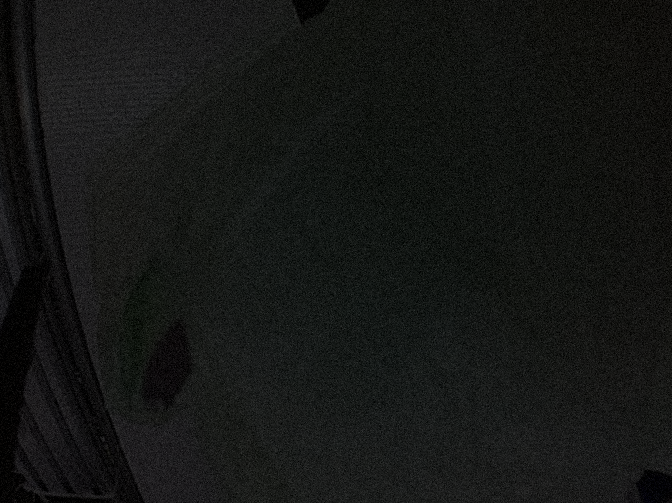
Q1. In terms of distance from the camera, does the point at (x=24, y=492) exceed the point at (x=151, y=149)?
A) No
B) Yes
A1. B) Yes

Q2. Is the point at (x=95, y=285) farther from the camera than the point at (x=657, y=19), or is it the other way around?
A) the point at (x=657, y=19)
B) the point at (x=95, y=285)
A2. B) the point at (x=95, y=285)

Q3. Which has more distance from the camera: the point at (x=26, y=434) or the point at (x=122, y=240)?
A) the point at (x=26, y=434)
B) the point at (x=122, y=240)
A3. A) the point at (x=26, y=434)

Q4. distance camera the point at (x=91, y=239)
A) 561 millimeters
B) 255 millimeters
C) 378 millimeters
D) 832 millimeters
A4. B) 255 millimeters

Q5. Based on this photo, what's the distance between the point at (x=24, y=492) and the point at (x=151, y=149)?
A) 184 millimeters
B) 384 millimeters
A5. B) 384 millimeters

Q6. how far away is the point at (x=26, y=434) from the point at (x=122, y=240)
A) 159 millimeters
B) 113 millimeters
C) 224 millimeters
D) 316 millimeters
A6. C) 224 millimeters

